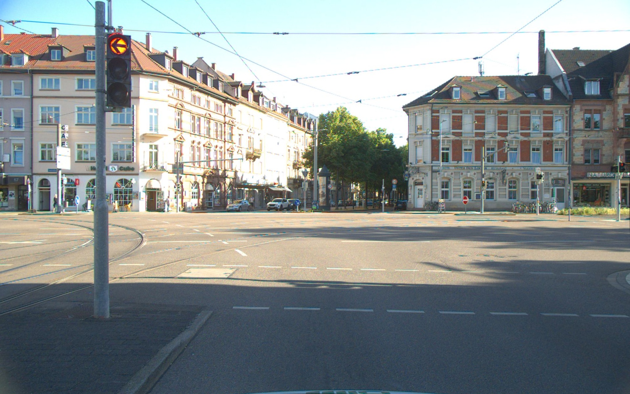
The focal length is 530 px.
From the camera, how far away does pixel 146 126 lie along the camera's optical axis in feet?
188

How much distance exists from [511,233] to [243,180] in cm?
6148

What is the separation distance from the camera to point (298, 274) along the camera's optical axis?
9721 mm

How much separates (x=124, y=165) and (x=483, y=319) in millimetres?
55711

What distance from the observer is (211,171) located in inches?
2701

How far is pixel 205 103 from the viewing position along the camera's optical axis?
67950 millimetres

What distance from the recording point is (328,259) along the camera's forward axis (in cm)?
1222

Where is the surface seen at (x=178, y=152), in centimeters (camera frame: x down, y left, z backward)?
(-430, 1549, -5815)

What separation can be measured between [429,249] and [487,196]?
46.6m

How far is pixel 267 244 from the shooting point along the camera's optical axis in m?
15.2

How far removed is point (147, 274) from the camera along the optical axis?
9406 millimetres

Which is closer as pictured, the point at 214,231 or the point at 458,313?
the point at 458,313

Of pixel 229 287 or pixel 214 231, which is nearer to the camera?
pixel 229 287

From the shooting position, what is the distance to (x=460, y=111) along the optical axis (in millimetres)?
57967

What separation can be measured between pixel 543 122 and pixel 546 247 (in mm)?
47034

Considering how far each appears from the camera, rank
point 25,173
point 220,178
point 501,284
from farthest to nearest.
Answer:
point 220,178 > point 25,173 > point 501,284

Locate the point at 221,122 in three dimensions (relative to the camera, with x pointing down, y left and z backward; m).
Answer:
(-9.22, 13.42, -72.54)

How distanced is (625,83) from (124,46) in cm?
6344

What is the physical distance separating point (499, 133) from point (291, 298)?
54901 mm

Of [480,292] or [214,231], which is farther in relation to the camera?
[214,231]

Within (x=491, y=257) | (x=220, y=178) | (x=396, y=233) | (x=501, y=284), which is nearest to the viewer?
(x=501, y=284)

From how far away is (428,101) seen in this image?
188ft

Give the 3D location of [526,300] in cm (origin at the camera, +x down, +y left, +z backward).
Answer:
(150, -306, -784)
